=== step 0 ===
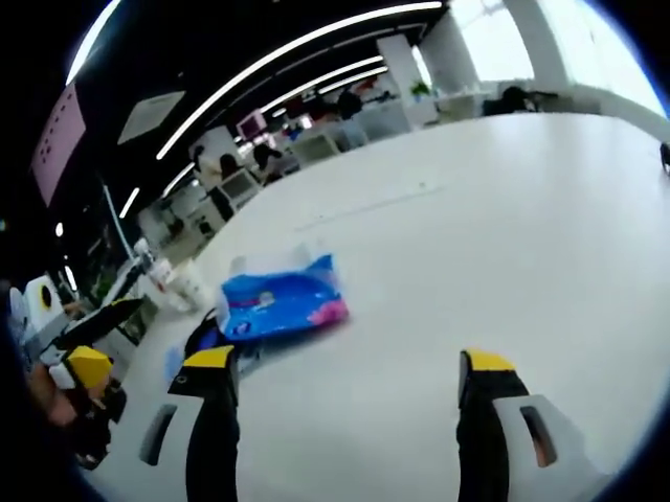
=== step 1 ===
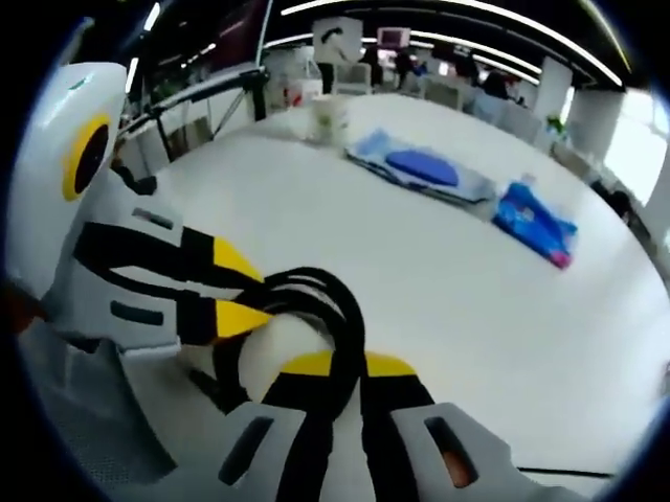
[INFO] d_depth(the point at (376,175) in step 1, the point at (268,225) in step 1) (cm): 6.7
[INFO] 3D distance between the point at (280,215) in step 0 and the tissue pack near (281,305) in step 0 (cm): 38.1
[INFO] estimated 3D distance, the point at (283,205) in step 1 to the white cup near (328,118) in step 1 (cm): 17.7
